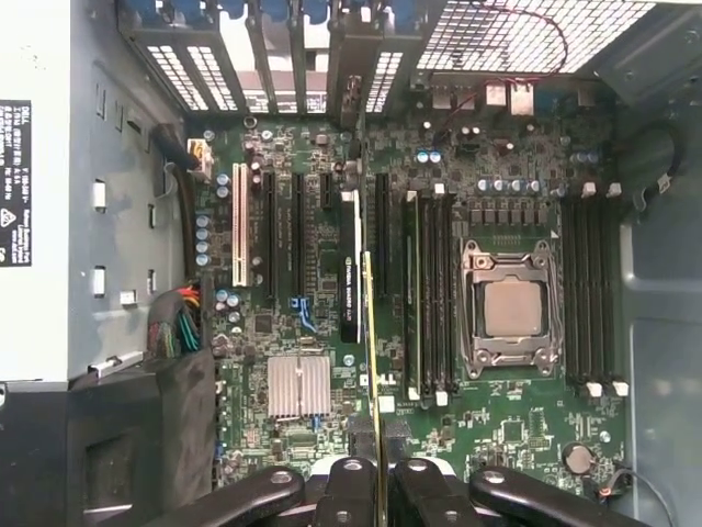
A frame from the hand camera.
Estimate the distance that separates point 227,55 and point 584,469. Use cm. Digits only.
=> 37.1
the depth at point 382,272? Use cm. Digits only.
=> 31.4
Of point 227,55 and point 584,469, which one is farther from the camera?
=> point 584,469
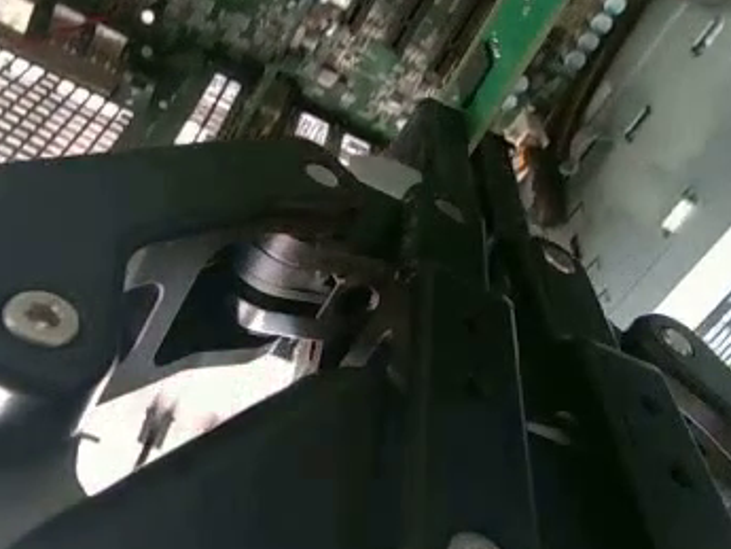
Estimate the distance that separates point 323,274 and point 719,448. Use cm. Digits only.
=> 5.7
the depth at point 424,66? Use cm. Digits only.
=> 35.2
